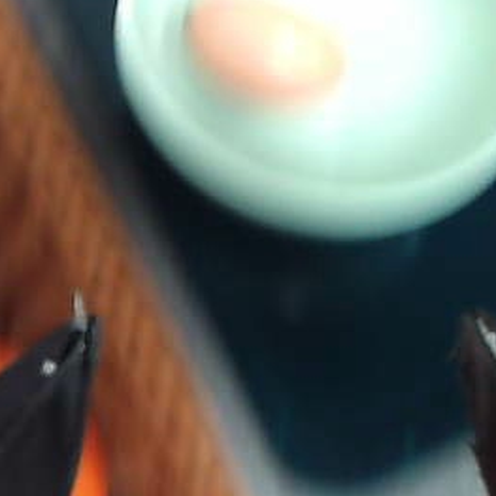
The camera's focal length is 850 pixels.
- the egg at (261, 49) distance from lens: 32 cm
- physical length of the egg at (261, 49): 6 cm
